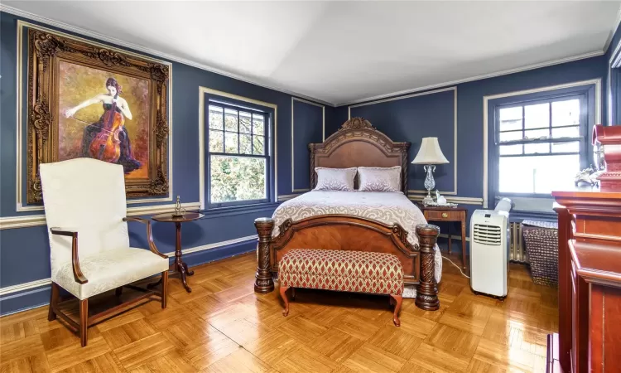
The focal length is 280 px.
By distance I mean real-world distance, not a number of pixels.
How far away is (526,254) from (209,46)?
4.45 metres

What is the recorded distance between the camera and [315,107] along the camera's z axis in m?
5.27

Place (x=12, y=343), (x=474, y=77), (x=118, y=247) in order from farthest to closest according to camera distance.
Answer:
1. (x=474, y=77)
2. (x=118, y=247)
3. (x=12, y=343)

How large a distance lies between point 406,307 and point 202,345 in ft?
5.40

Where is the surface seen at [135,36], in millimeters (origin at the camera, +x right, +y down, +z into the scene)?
(-1759, -1501, 2859)

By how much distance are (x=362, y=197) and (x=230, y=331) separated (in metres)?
1.89

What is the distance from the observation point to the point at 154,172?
3.26 metres

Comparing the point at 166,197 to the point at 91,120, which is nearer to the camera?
the point at 91,120

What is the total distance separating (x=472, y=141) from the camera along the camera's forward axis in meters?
4.05

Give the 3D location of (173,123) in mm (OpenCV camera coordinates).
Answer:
(-1651, -753, 3430)

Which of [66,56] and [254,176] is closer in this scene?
[66,56]

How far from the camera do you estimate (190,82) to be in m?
3.55

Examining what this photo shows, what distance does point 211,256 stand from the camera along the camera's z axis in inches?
147

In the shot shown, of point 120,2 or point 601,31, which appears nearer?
point 120,2

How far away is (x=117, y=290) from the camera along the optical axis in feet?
8.86

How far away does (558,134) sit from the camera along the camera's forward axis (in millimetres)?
3535

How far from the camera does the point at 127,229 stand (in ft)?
8.70

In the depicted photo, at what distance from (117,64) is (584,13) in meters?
4.40

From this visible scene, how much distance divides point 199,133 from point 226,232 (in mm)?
1365

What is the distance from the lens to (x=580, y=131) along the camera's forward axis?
337cm

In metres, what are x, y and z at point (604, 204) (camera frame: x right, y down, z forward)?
(0.85, 0.05, 0.82)

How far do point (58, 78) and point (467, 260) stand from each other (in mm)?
4971

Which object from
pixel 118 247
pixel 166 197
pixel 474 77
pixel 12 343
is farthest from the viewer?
pixel 474 77
